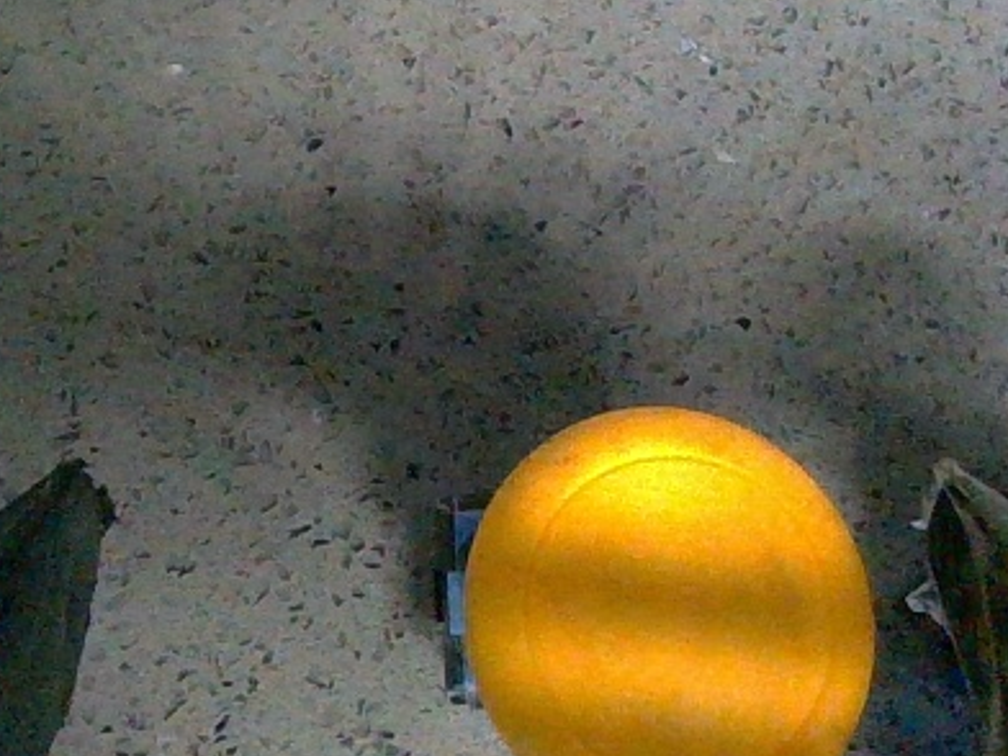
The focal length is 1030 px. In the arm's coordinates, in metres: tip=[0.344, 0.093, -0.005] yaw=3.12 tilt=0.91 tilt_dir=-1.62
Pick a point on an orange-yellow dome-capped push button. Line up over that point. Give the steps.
Orange-yellow dome-capped push button: pixel (672, 621)
Going straight down, the gripper lands at: (503, 503)
Offset right in the picture ~ 0.011 m
Offset up in the picture ~ -0.012 m
Picture right, in the arm's axes = (cos(yaw), sin(yaw)) = (cos(3.12), sin(3.12)) = (-1.000, 0.022)
Picture up, in the arm's axes = (-sin(yaw), cos(yaw)) = (-0.022, -1.000)
Move = offset right * picture right + offset up * picture up = 0.011 * (-1.000, 0.022) + (-0.012) * (-0.022, -1.000) = (-0.011, 0.012) m
New position = tip + move = (0.344, 0.093) + (-0.011, 0.012) = (0.333, 0.105) m
Length of the move = sqrt((-0.011)**2 + 0.012**2) = 0.016 m
Lined up to begin with (within 0.02 m)? 0.016 < 0.02, so yes
